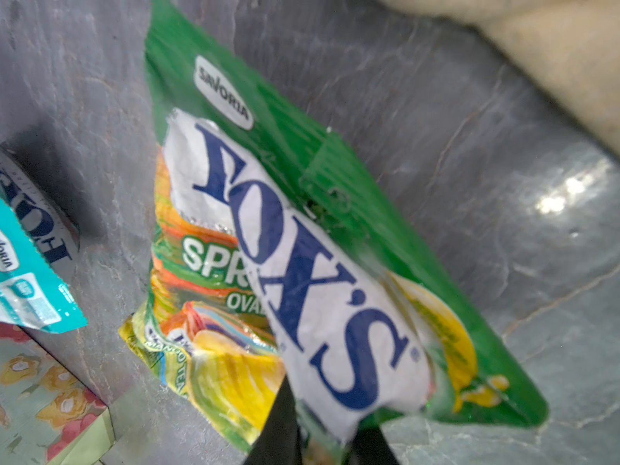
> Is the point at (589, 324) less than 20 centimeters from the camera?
Yes.
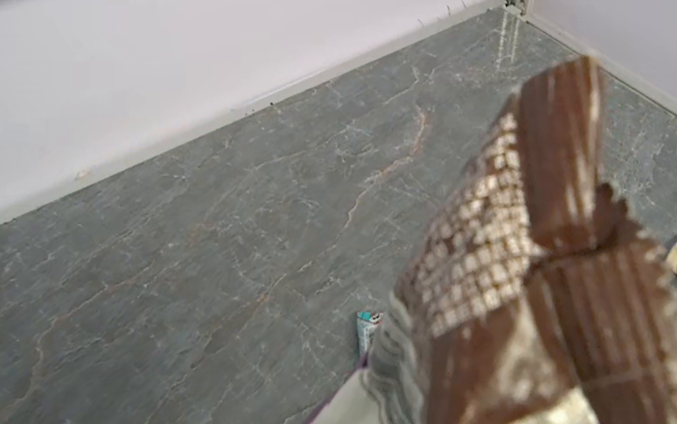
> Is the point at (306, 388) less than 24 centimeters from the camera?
No.
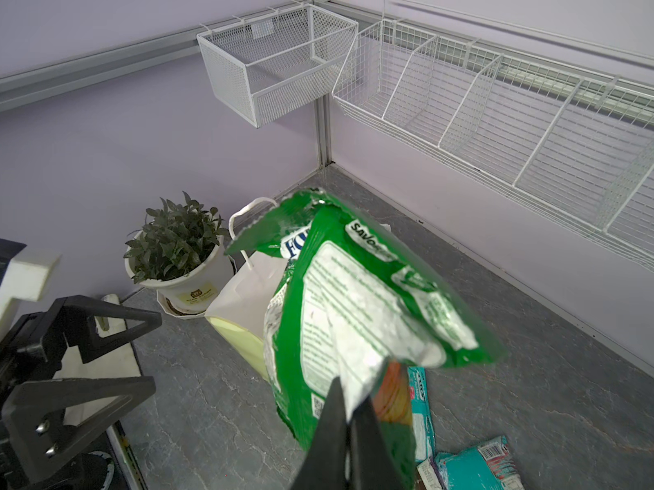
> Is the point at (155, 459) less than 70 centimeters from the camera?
Yes.
